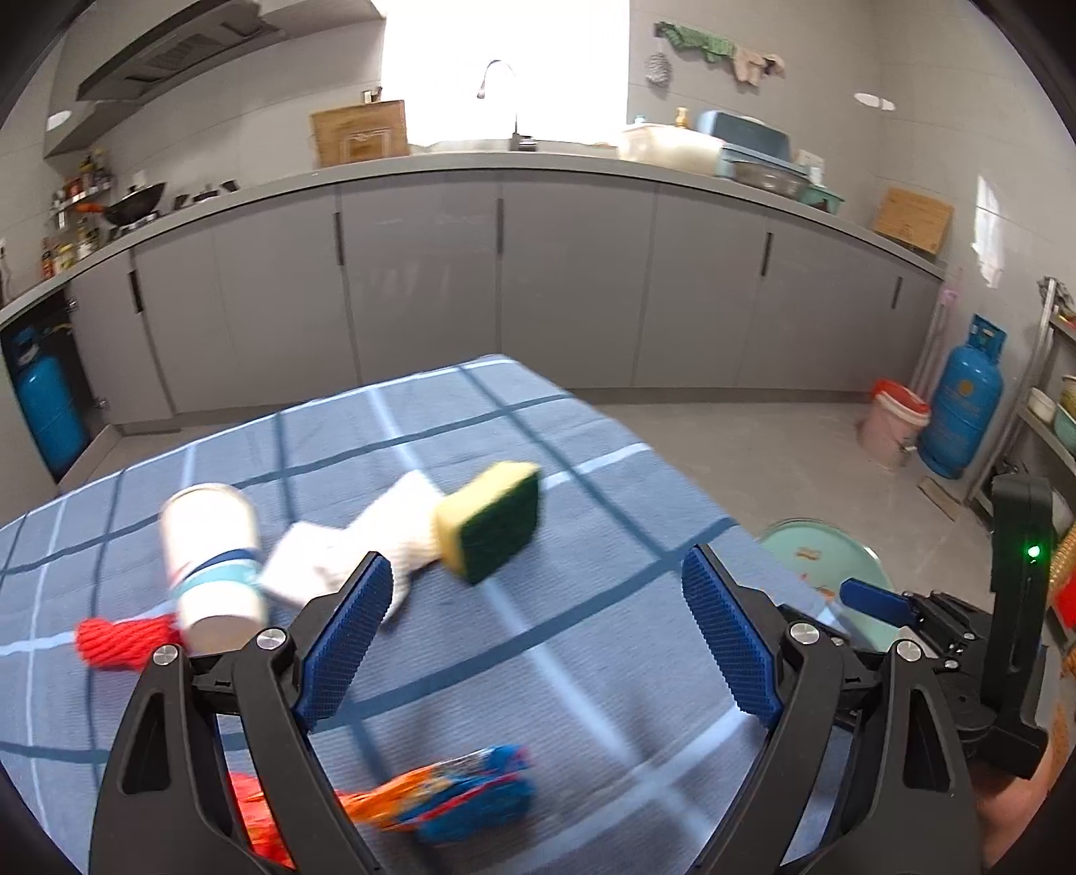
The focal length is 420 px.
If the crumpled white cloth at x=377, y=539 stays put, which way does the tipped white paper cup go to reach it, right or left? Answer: Right.
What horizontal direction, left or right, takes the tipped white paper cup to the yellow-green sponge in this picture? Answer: Right.
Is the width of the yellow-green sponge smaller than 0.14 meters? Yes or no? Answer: Yes.
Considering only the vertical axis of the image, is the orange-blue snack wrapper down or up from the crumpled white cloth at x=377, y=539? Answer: Down.
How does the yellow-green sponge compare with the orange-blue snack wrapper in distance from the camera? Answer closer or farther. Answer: Farther.
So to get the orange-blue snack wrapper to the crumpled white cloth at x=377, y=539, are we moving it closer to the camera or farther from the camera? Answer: Farther.
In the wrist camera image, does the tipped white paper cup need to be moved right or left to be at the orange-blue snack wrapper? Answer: Right.
